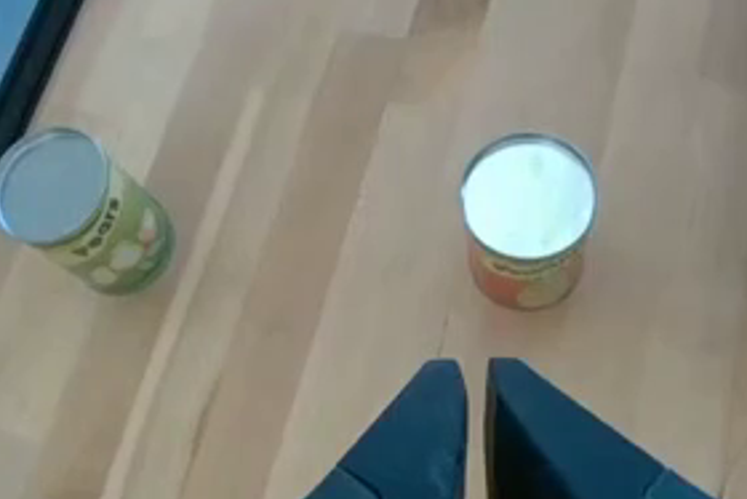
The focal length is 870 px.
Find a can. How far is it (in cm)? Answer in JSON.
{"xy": [68, 201], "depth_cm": 45.9}
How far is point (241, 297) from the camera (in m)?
0.529
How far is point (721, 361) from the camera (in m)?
0.477
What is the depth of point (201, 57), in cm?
59.0
